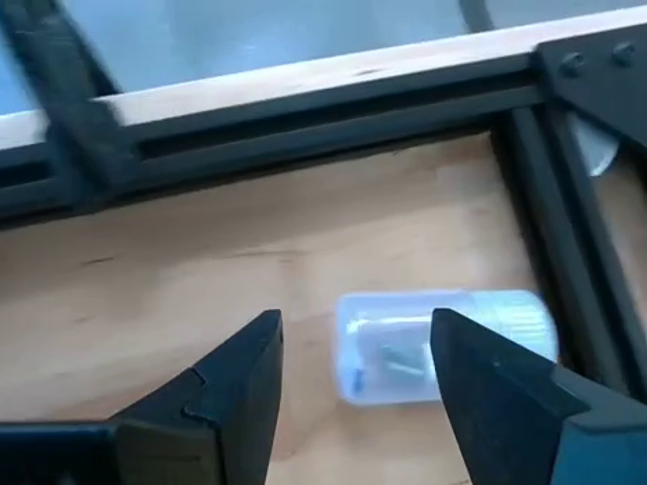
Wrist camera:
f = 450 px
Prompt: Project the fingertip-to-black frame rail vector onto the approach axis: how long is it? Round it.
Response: 7 centimetres

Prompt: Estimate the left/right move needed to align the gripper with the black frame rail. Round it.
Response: right 10 centimetres

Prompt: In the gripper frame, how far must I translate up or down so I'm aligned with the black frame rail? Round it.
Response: up 6 centimetres

